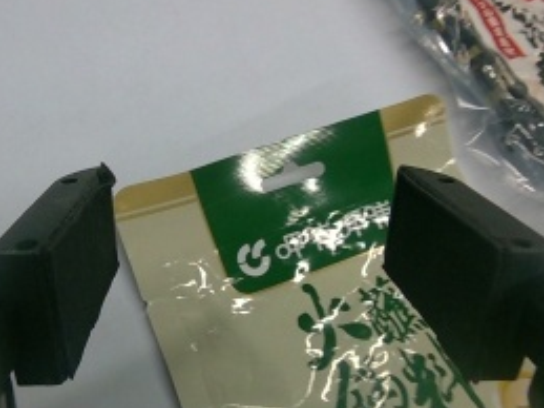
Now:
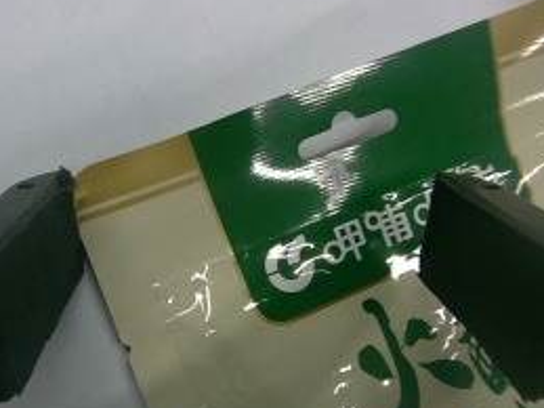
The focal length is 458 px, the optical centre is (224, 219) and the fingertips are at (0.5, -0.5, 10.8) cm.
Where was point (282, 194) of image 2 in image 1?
[251, 212]
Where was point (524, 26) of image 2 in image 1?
[402, 115]
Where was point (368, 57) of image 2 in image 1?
[308, 133]
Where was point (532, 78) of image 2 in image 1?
[410, 146]
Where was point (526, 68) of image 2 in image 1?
[405, 140]
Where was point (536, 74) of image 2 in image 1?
[412, 144]
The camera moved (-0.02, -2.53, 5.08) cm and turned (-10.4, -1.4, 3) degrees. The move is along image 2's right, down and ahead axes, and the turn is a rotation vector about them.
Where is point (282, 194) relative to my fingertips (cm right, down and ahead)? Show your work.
In image 1: (251, 212)
Lens distortion: small
With the camera's turn undone = (251, 212) rotated by (10.4, 1.4, -3) degrees = (260, 126)
Shift in y = 126 - 194 = -68 px
Pixels from centre = 126 - 219 = -93 px
Depth = (focal length × move down - pixels from centre × move ahead) / shift = (458 × (-2.53) - (-93) × 5.08) / (-68) = (-1158.74 - (-472.44)) / (-68) = -686.3 / (-68) = 10.1 cm
Right of the camera = (x - centre x) × depth / focal length = (282 - 224) × 10.1 / 458 = 1.3 cm
Down from the camera = (y - centre y) × depth / focal length = (194 - 219) × 10.1 / 458 = -0.6 cm
Offset = (right, down, depth) - fingertips = (1.3, -0.6, 10.1) - (0.5, -0.5, 10.8) = (0.8, -0.1, -0.7) cm
Would the fingertips close on that exact spot? yes
